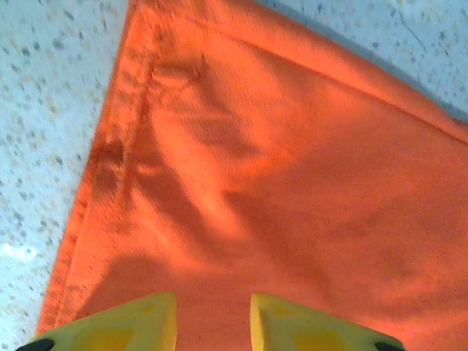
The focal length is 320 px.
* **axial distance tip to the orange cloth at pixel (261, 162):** 8 centimetres.
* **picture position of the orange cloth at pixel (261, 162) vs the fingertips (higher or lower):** Higher.
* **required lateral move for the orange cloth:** Right.
